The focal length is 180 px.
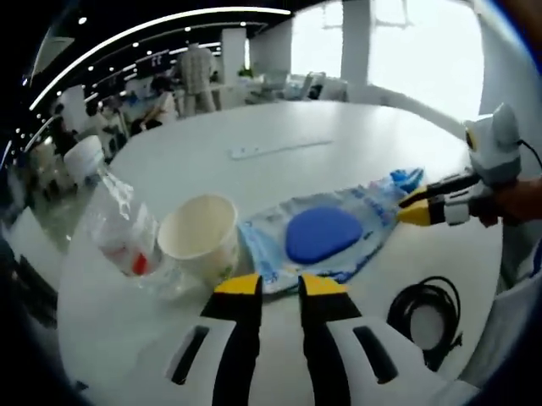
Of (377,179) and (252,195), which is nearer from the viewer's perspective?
(252,195)

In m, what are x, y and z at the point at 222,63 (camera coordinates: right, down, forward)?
(-1.630, -4.022, 3.914)

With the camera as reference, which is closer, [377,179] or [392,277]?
[392,277]

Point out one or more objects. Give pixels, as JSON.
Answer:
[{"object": "coiled black cable", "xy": [427, 312]}, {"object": "cream paper cup", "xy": [201, 238]}, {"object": "clear plastic bottle", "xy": [114, 222]}]

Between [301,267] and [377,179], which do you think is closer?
[301,267]

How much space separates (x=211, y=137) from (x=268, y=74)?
9.390 feet

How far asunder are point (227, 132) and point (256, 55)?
591.4 cm

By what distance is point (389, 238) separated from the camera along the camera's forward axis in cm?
22.3

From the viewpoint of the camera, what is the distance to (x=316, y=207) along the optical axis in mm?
251

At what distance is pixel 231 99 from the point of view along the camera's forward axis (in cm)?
256.6

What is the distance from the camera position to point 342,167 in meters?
0.372

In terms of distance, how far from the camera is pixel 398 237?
223mm

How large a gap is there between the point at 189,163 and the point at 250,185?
0.186 metres

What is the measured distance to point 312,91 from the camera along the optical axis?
2.094m

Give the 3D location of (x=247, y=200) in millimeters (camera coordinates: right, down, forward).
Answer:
(-49, 0, 286)

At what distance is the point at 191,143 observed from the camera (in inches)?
19.07

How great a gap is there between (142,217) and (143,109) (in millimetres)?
2421

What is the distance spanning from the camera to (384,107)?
1.202 metres
